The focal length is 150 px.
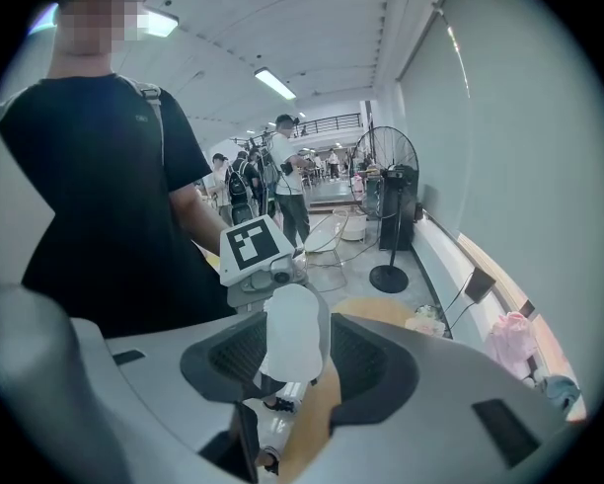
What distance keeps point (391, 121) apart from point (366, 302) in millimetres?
3223

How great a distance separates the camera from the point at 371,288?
1476mm

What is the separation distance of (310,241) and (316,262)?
1.823 ft

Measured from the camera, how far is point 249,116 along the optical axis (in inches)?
121.58

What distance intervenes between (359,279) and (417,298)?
2.186 feet

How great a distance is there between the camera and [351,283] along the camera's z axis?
159.3cm

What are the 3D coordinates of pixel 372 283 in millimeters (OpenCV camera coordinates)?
(776, 463, 1514)

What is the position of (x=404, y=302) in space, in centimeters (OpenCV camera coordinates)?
(101.3, 60.5, 124.7)

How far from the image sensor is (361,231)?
229.2cm

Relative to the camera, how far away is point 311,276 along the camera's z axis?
5.953 feet

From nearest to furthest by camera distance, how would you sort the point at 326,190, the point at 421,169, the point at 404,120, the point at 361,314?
the point at 361,314
the point at 421,169
the point at 404,120
the point at 326,190

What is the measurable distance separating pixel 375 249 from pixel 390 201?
738 mm

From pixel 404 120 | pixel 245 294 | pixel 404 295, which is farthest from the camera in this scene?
pixel 404 120

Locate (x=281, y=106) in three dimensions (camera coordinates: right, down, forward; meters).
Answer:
(-0.506, -3.423, 2.937)

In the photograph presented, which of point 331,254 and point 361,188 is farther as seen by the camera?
point 361,188

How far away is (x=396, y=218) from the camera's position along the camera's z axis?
1210 millimetres

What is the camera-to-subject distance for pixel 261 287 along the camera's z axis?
16.9 centimetres

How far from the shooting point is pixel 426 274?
4.445 ft

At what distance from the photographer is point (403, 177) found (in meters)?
0.988

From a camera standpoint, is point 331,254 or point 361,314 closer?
point 361,314

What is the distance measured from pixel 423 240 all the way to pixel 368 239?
37.90 inches

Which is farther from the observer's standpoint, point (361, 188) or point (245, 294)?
point (361, 188)

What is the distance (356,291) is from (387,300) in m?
0.709
